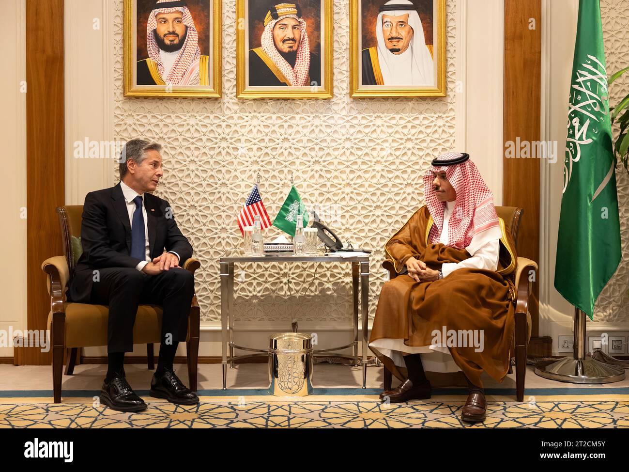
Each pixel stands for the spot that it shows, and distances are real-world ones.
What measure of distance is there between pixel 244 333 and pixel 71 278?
4.03ft

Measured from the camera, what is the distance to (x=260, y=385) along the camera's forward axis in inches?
140

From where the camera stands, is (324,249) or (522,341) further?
(324,249)

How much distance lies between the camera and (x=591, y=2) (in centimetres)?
366

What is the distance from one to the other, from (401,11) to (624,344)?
2.83 metres

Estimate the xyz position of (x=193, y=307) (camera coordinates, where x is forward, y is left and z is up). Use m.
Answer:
(3.33, 0.70, -0.41)

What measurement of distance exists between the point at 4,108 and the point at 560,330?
4.18 meters

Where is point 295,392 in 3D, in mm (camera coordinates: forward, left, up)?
(3305, 108, -899)

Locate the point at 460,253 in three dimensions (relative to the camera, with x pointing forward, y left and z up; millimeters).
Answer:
(3357, -850, -103)

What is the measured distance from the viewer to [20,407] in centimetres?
308

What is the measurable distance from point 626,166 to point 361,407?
7.68 feet

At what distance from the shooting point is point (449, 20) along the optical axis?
4.04 meters

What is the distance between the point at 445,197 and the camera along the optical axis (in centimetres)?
349

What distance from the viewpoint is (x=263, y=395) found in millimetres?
3332

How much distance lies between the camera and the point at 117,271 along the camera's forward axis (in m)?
3.18

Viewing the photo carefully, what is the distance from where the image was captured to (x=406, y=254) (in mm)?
3406

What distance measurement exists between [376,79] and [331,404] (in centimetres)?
223

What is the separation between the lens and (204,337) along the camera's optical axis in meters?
4.09

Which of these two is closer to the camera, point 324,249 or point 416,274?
point 416,274

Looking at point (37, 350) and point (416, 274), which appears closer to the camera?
point (416, 274)
